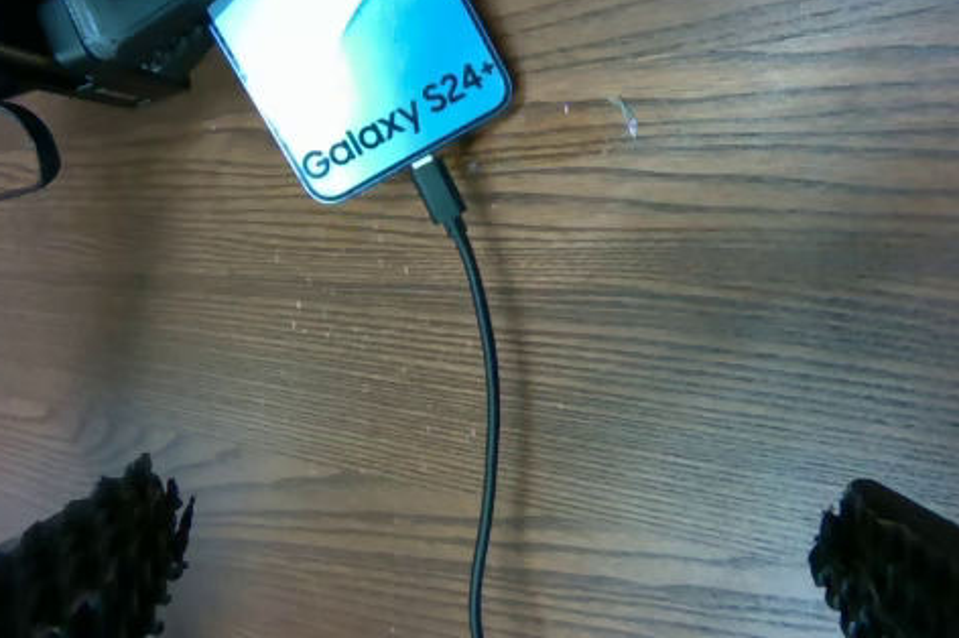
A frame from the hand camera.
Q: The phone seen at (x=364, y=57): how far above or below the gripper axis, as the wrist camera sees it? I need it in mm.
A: up by 45 mm
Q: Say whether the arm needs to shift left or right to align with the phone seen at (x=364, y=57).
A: left
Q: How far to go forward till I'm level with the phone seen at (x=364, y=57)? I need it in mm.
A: 150 mm
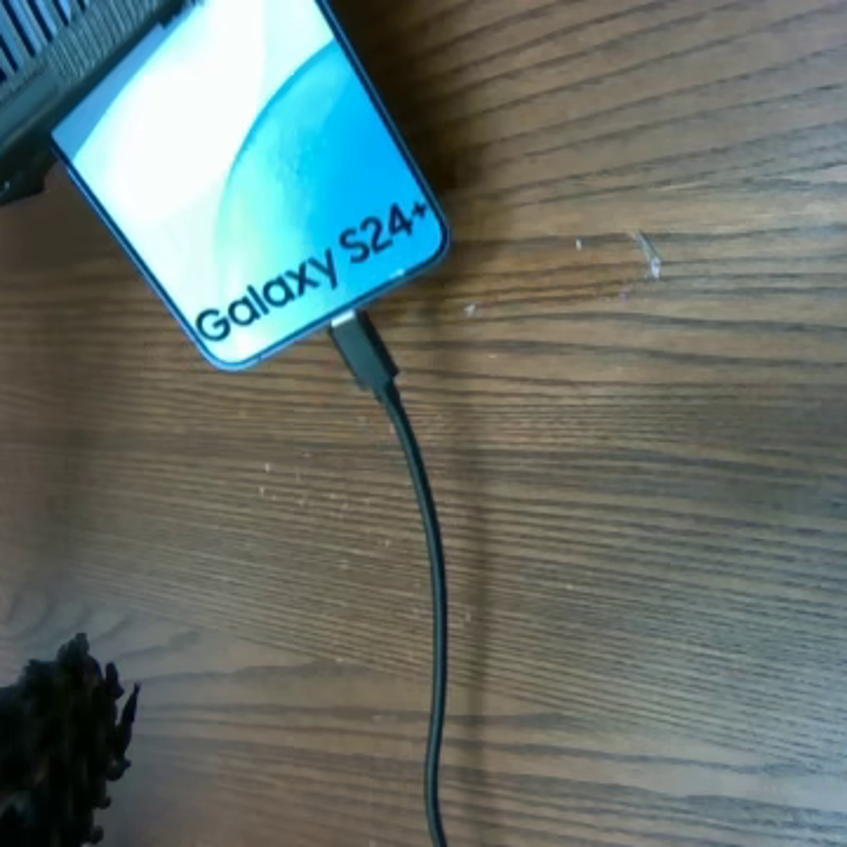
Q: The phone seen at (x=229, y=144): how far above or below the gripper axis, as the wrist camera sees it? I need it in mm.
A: up by 55 mm
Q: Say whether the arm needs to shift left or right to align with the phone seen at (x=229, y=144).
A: left
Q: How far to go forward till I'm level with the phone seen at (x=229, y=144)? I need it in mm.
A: 125 mm
